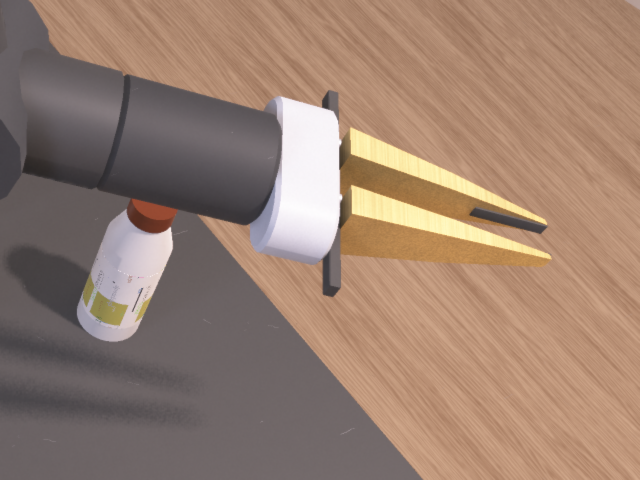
The distance between the lens and the bottle near <126, 271> is 80.4 centimeters.
Compared with the spot at pixel <444, 201>, the spot at pixel <190, 268> is farther from the lens by 28.1 centimeters.
Between the spot at pixel <530, 278> and the spot at pixel <298, 365>, the one that lies farther from the camera is the spot at pixel <530, 278>.
The distance from the spot at pixel <502, 276> to the bottle near <126, 271> is 136.7 centimeters.
Along the camera's viewing axis, the spot at pixel <117, 295> is 82.2 centimeters out.
The scene depth at the spot at pixel <537, 403> is 194.2 centimeters.
The distance separating the spot at pixel <117, 295> and the spot at pixel <190, 268> is roughly 11.2 centimeters.
